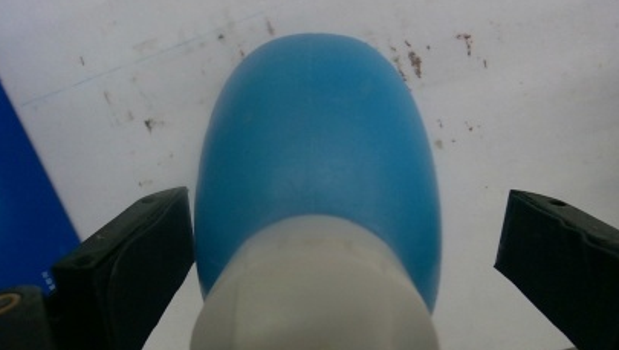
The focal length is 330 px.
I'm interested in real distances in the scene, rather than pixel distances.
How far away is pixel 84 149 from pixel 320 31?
17.9cm

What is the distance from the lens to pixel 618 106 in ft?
0.697

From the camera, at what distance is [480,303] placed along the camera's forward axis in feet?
0.802

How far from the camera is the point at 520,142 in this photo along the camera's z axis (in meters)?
0.219

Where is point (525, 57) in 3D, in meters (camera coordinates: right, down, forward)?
(0.136, -0.074, 0.208)

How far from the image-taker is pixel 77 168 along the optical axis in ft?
0.760

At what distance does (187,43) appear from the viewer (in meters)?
0.213

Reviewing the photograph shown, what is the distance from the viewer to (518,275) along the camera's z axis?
0.287ft

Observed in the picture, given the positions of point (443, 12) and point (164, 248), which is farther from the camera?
point (443, 12)

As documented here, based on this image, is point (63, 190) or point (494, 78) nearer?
point (494, 78)

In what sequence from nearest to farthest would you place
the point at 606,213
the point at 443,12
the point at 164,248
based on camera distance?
the point at 164,248 → the point at 443,12 → the point at 606,213

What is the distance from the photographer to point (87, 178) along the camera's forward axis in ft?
0.764

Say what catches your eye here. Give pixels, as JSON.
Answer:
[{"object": "blue bottle", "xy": [318, 155]}, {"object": "white cap", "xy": [315, 298]}]

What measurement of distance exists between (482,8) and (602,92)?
96 mm

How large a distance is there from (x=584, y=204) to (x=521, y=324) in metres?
0.100

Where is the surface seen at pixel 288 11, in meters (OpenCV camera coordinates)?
(-0.013, -0.102, 0.207)

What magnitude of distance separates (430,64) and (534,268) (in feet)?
0.527

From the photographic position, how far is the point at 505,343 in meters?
0.251
